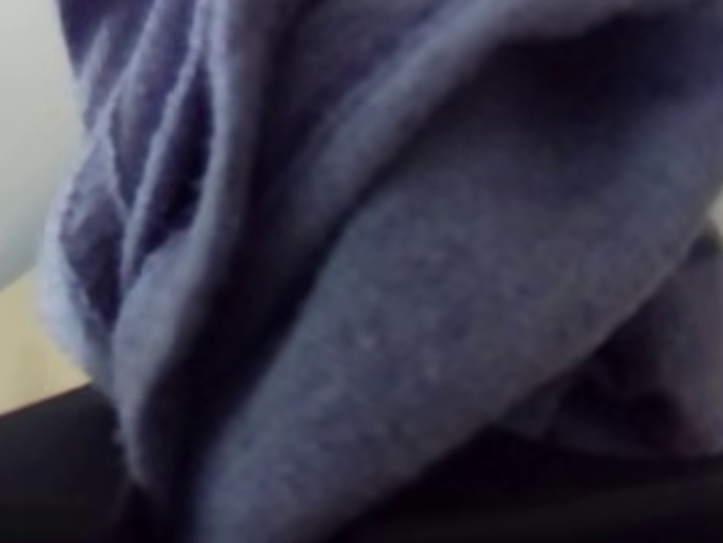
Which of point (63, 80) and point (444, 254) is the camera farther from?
Point (63, 80).
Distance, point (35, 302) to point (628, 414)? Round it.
74 centimetres.
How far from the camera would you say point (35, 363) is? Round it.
69 centimetres.
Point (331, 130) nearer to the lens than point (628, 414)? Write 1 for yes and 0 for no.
1
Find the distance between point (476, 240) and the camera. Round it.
5 centimetres.
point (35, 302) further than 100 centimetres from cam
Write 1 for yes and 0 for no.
0
